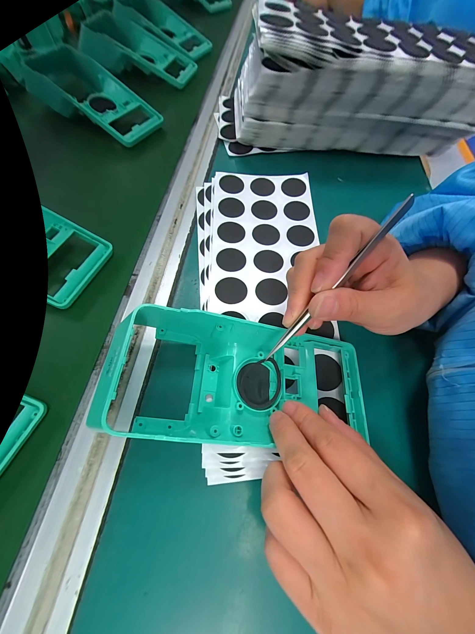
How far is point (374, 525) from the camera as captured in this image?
3.79 inches

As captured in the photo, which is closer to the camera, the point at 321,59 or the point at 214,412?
the point at 214,412

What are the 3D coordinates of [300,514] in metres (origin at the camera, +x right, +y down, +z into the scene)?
(0.028, 0.088, 0.107)

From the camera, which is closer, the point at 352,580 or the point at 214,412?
the point at 352,580

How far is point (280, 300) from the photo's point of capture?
219 mm

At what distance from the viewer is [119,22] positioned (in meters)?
0.405

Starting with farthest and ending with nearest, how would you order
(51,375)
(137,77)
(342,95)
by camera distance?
1. (137,77)
2. (342,95)
3. (51,375)

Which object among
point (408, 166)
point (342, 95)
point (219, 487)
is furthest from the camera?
point (408, 166)

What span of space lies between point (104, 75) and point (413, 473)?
1.894 feet

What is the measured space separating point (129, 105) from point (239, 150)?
17.9cm

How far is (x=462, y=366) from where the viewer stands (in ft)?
0.482

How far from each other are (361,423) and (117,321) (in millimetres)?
217

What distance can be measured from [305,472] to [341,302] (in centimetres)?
8.9

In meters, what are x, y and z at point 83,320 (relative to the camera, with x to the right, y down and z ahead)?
(-0.144, 0.003, 0.223)

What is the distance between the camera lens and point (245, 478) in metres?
0.165

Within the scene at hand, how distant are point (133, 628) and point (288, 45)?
1.521 feet

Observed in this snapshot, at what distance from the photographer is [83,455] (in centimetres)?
16.7

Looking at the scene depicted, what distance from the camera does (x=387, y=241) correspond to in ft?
0.456

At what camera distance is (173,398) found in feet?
0.603

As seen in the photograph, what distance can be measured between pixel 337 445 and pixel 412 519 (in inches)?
1.42

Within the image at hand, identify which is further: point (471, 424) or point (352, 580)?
point (471, 424)

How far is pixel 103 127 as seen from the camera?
1.067 ft

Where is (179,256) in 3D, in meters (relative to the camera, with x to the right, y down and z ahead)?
(-0.060, -0.062, 0.247)
